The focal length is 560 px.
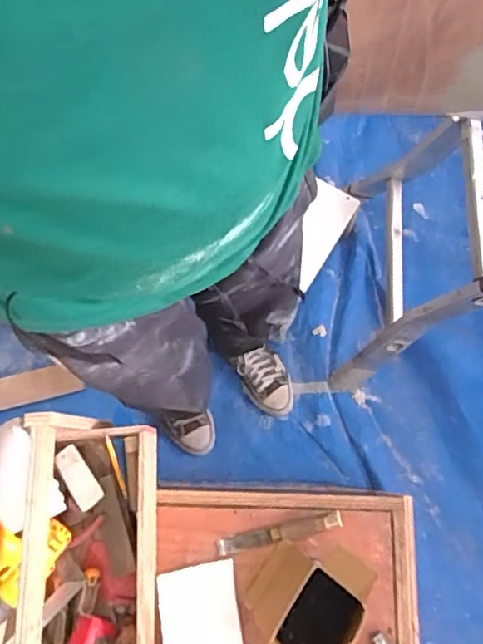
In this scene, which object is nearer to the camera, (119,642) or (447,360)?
(119,642)

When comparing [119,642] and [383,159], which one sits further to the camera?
[383,159]

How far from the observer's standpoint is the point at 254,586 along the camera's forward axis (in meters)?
0.920

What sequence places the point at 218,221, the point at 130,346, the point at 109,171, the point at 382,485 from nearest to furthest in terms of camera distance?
the point at 109,171 < the point at 218,221 < the point at 130,346 < the point at 382,485

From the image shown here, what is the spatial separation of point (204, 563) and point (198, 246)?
2.426ft

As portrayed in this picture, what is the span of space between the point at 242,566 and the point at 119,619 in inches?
7.89

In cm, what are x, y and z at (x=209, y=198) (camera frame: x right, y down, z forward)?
(-1.9, -7.5, 33.3)

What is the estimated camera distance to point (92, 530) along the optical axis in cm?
96.4

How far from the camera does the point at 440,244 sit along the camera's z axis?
4.614ft

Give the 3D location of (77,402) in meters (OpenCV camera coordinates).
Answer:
(-0.370, 0.177, 1.340)

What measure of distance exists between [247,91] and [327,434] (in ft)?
3.642

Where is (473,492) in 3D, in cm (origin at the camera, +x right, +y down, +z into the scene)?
(51.9, 37.5, 125.6)

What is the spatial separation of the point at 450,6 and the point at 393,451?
1.018 m

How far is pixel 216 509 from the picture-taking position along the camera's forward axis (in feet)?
3.262

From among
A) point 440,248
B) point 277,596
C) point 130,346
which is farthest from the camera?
point 440,248

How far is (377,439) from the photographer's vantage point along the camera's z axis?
1.310 meters

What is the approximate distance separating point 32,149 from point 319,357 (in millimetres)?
1172

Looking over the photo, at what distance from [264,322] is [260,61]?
1.998 feet

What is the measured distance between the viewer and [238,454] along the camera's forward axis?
1312 millimetres

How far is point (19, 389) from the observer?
136.0cm

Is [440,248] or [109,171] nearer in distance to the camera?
[109,171]

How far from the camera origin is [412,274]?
137.0 centimetres

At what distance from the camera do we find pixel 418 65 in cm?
134.6
